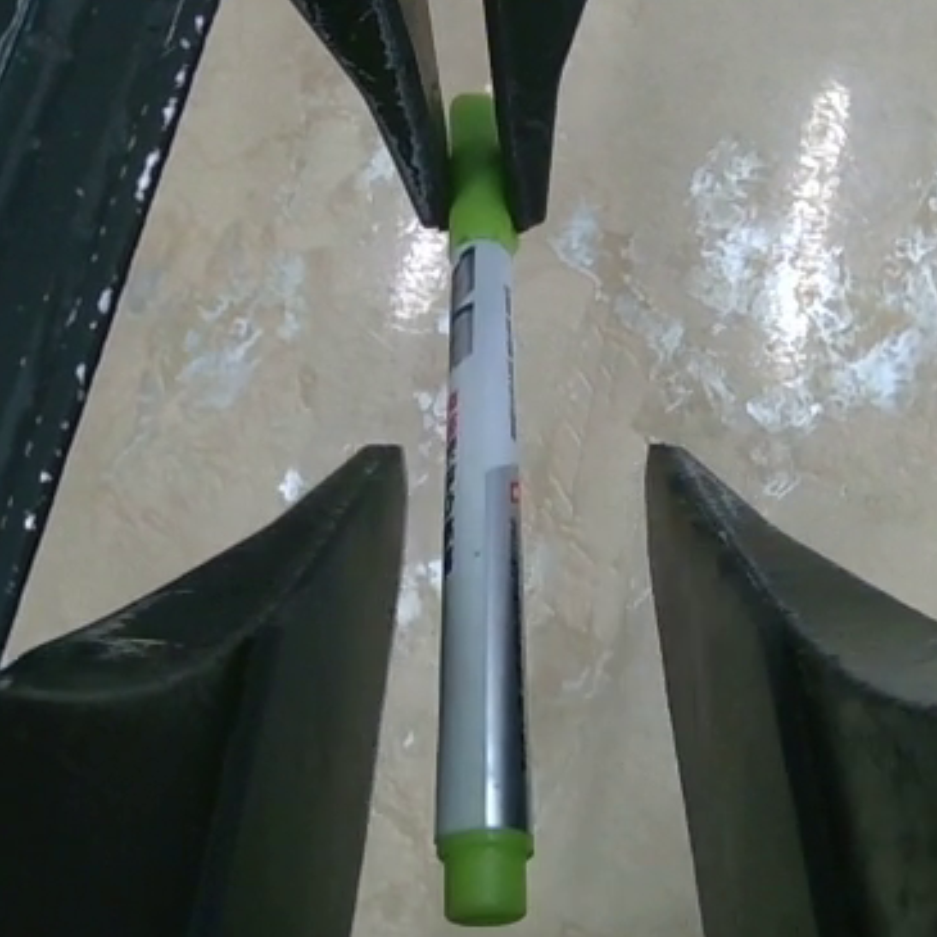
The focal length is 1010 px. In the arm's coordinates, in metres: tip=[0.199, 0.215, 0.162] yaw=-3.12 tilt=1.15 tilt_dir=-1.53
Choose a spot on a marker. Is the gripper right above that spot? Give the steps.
Marker: at (486, 830)
Going straight down, the gripper lands at: (521, 468)
Error right in the picture ≈ -0.003 m
Error up in the picture ≈ -0.043 m
Picture right, in the arm's axes = (cos(yaw), sin(yaw)) = (cos(-3.12), sin(-3.12)) = (-1.000, -0.022)
Picture up, in the arm's axes = (-sin(yaw), cos(yaw)) = (0.022, -1.000)
Move = error right · picture right + error up · picture up = -0.003 · (-1.000, -0.022) + (-0.043) · (0.022, -1.000) = (0.002, 0.043) m
New position = tip + move = (0.199, 0.215) + (0.002, 0.043) = (0.201, 0.258) m
Distance to move = √(0.002² + 0.043²) = 0.043 m
Lined up (within 0.02 m)? 0.043 ≥ 0.02, so no
